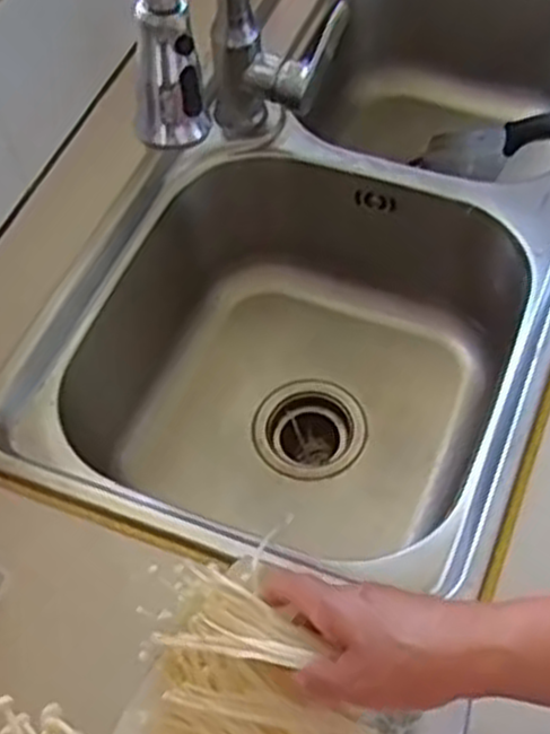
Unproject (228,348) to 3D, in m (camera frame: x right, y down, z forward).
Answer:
(-0.047, -0.018, 0.921)

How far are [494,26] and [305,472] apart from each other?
0.553 metres

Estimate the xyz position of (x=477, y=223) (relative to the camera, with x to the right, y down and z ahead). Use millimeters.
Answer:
(182, -129, 827)

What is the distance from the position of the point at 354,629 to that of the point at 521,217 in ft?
1.586

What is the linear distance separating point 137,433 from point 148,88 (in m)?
0.376

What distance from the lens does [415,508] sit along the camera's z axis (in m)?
0.848

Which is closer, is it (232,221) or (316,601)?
(316,601)

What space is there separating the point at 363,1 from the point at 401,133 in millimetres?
155

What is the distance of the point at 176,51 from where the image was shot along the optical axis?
54.1 centimetres

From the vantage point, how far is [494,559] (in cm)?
61.3

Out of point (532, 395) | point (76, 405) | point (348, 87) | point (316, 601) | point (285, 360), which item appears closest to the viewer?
point (316, 601)

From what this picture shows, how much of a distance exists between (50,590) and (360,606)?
0.837ft

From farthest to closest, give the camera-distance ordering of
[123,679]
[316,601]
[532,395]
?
[532,395], [123,679], [316,601]

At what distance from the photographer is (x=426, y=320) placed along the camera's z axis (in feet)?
3.032

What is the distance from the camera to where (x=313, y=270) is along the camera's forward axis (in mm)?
933

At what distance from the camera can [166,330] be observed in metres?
0.895

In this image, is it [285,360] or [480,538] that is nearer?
[480,538]

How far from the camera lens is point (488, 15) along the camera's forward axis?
3.380 feet

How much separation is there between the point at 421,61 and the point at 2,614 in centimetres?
80.1

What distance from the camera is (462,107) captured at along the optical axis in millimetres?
1088

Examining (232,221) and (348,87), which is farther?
(348,87)

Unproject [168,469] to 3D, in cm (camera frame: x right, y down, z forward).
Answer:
(-10.1, 9.7, 85.1)

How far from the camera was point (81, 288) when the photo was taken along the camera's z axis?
0.833 m
